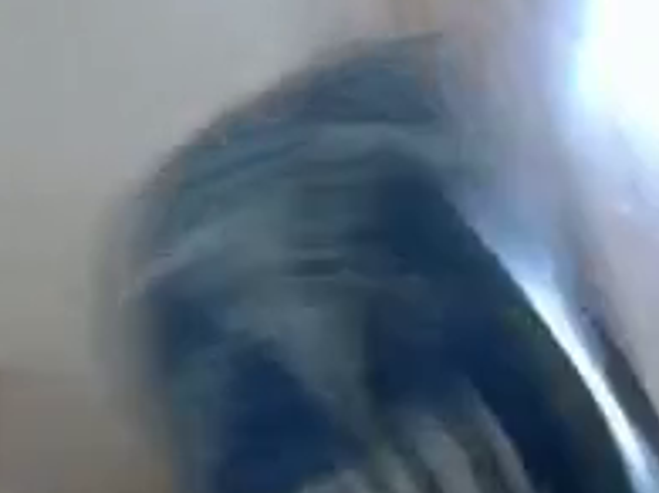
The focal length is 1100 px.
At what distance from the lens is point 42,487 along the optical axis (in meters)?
0.133

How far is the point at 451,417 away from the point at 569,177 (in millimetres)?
155

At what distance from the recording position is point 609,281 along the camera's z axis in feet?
0.714

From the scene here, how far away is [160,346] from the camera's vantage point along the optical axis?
0.331 ft

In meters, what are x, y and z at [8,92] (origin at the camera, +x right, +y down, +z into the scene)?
(-0.047, -0.022, 0.175)

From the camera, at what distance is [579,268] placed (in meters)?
0.215

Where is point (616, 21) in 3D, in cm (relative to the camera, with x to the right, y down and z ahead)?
(7.8, -6.0, 29.9)

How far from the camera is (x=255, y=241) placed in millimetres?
99

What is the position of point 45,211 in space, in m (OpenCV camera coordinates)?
(-0.039, -0.004, 0.162)

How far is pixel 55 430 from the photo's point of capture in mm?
140

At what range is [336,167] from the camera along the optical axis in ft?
0.328

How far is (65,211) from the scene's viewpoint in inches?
6.46

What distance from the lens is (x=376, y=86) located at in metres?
0.107

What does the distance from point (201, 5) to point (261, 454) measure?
13.6 centimetres

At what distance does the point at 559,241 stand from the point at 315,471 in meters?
0.137
